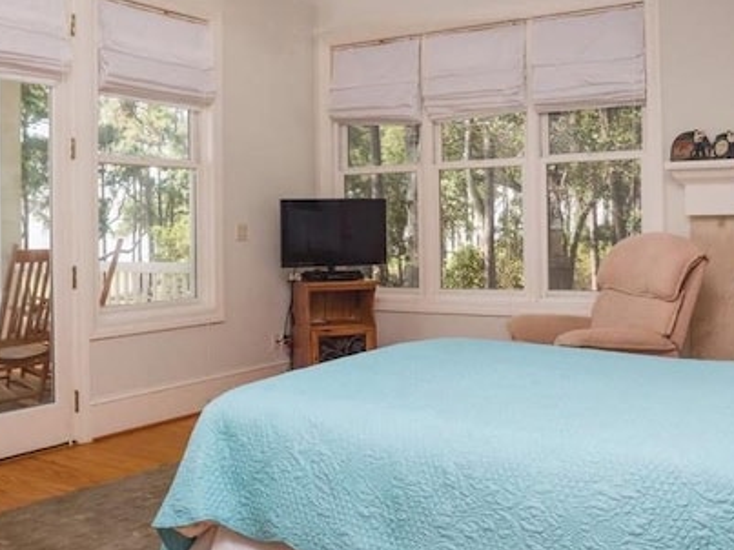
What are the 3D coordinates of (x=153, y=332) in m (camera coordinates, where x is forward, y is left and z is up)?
(4.84, 1.20, -0.32)

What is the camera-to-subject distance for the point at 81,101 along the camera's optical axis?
435 cm

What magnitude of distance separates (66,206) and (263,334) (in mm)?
1730

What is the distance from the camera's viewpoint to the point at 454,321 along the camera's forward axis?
5.63 metres

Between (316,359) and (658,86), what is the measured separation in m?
2.54

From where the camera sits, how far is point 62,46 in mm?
4213

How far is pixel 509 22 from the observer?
5.31 metres

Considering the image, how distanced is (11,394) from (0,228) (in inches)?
31.5

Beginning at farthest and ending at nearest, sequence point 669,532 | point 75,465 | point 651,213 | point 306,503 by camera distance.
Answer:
point 651,213 > point 75,465 > point 306,503 > point 669,532

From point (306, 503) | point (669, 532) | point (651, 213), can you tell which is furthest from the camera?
point (651, 213)

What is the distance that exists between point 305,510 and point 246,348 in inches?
138

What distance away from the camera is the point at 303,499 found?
2.08m

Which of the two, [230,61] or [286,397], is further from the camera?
[230,61]

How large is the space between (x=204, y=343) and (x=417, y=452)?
3405 mm

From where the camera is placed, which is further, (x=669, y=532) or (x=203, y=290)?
(x=203, y=290)

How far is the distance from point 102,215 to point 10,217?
61 centimetres

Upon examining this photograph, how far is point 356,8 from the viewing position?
5.83 m

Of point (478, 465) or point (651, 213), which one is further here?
point (651, 213)

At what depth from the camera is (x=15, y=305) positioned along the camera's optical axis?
4153 mm

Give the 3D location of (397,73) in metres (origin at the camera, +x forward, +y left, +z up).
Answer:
(5.69, -0.20, 1.33)

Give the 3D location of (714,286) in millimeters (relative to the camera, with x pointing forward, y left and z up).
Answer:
(4717, -1839, -58)

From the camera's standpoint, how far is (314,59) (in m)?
5.98

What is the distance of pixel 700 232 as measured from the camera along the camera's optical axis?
4.74 metres
